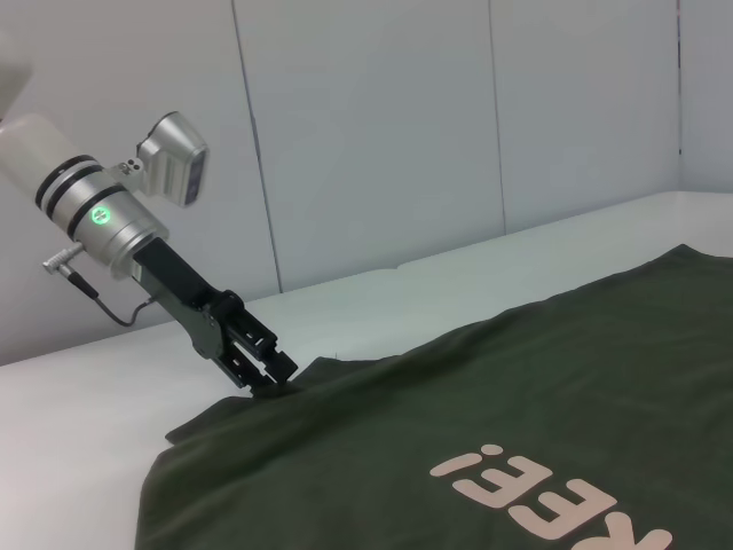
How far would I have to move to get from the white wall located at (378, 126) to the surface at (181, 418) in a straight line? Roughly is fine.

55 centimetres

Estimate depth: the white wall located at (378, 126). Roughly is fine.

98 centimetres

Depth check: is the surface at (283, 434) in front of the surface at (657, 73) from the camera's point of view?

yes

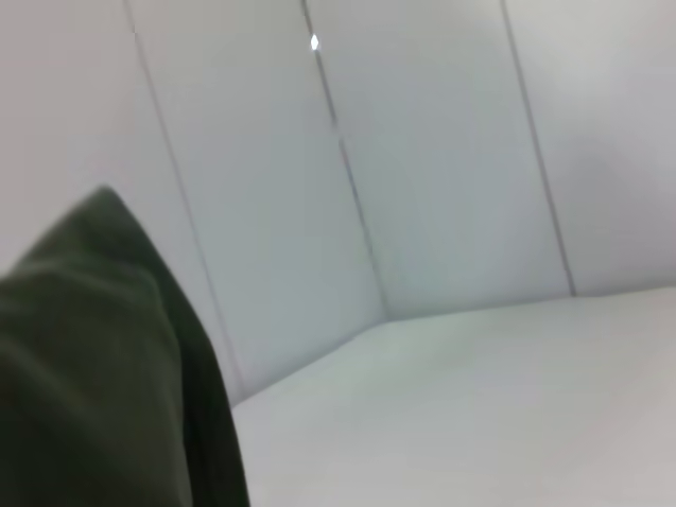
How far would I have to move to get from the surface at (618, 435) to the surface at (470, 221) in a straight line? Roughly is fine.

66 centimetres

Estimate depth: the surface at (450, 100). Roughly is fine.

111 centimetres

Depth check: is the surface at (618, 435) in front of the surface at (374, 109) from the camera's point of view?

yes

